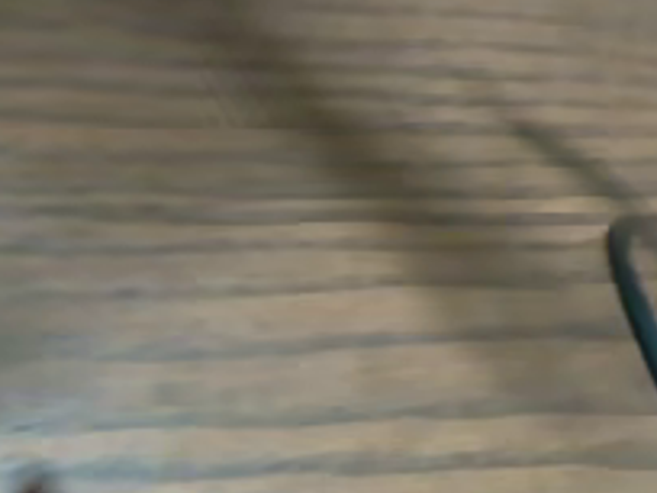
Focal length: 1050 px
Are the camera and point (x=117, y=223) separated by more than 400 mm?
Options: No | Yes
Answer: No
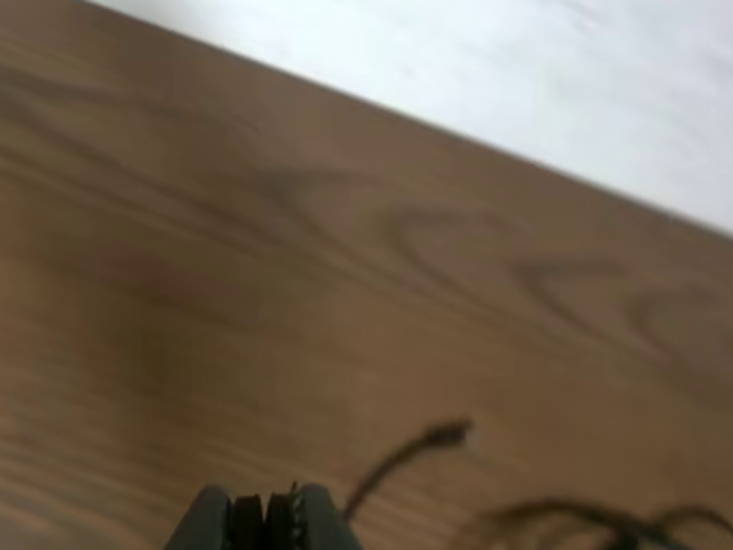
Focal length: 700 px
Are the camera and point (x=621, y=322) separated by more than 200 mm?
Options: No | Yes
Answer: Yes
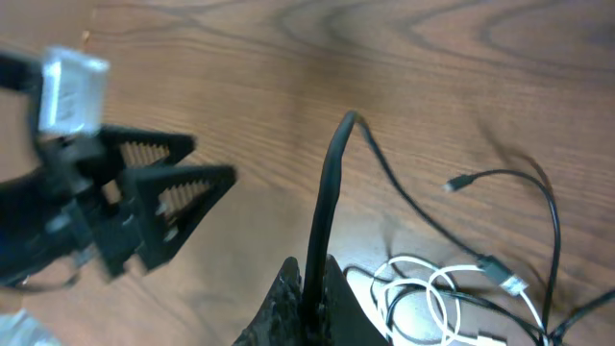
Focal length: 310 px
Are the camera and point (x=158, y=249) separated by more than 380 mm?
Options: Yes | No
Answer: No
